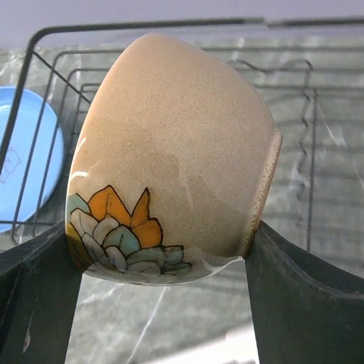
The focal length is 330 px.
Q1. ok so the spot at pixel (16, 130) and the spot at pixel (265, 304), which one is further away from the camera in this shot
Use a full sentence.
A1. Comparing how far the spot at pixel (16, 130) and the spot at pixel (265, 304) are from the camera, the farther is the spot at pixel (16, 130).

Q2. Could you figure out which of the spot at pixel (315, 105) and the spot at pixel (96, 236) is farther away? Use a full sentence.
A2. Of the spot at pixel (315, 105) and the spot at pixel (96, 236), the camera is farther from the spot at pixel (315, 105).

Q3. Are the camera and the whitish bowl at (177, 145) separated by more than 5.7 centimetres?
A3. yep

